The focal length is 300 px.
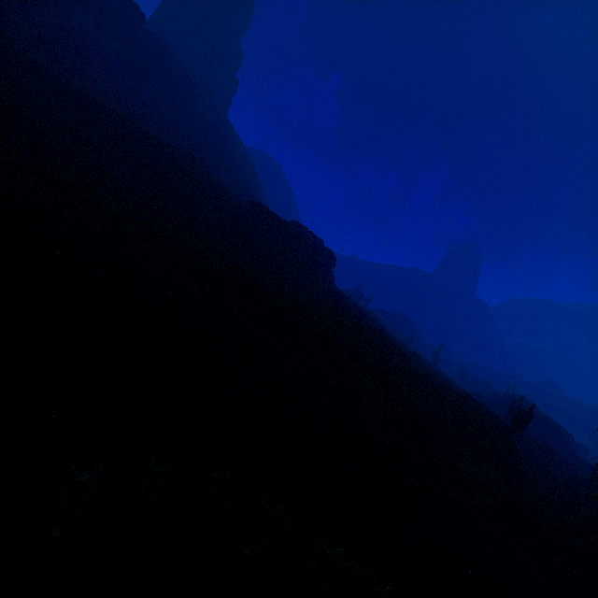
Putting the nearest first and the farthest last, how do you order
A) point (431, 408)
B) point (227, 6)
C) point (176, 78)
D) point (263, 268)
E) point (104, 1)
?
point (431, 408) → point (263, 268) → point (104, 1) → point (176, 78) → point (227, 6)

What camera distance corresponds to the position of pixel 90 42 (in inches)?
1284

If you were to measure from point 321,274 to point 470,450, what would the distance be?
25.9m

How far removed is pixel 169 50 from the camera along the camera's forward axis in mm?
43562

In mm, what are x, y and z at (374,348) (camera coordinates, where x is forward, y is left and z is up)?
(22469, -5652, -3686)

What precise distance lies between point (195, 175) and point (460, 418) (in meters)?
30.6

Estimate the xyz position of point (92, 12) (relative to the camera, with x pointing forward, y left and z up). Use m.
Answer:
(33.59, 23.15, 32.18)

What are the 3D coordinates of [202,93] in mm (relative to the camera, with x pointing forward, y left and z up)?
(49156, 15899, 33718)

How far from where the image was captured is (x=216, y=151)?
47.9 metres

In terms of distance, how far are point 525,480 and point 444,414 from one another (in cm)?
583

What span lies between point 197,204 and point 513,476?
28.2 metres

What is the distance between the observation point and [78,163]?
17406mm

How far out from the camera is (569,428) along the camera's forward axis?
79.6 metres

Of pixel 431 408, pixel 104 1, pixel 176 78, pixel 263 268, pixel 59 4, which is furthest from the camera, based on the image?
pixel 176 78

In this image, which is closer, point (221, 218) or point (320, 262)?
point (221, 218)

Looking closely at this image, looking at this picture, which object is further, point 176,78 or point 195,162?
point 176,78

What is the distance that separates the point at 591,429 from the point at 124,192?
115 metres

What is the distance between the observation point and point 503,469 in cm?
1630

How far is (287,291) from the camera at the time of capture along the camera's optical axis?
24828 millimetres

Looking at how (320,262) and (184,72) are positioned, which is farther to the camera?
(184,72)

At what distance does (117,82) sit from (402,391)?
44.6m

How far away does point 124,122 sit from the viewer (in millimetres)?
24062

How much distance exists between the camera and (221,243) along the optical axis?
2495cm
